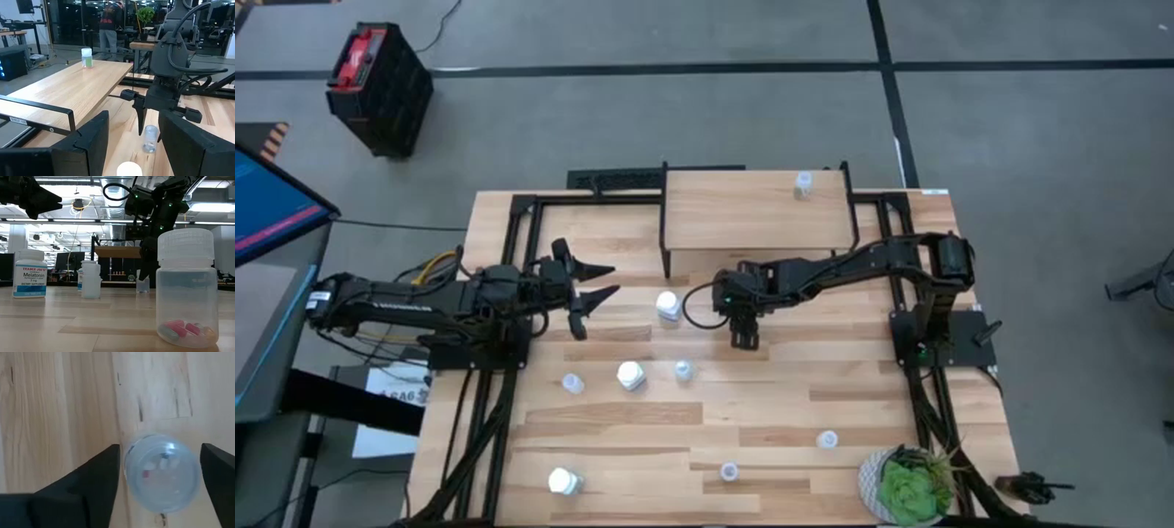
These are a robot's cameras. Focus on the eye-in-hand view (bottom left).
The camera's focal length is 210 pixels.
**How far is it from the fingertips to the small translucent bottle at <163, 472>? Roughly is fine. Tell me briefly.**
Approximately 23 millimetres.

